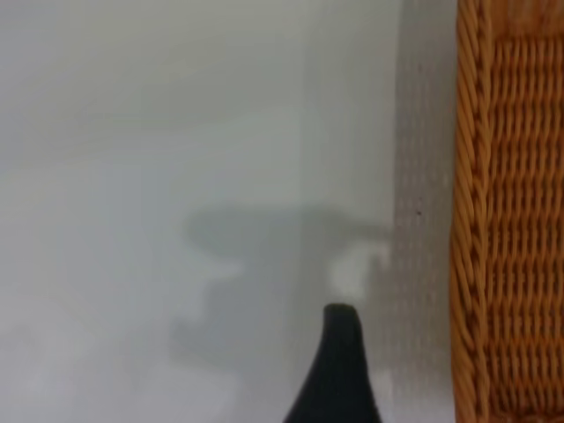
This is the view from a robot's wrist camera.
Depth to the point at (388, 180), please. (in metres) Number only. 0.345
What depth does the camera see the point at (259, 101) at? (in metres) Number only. 0.353
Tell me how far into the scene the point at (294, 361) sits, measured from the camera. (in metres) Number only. 0.331
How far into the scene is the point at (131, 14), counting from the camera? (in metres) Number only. 0.358
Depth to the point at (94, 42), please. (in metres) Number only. 0.356
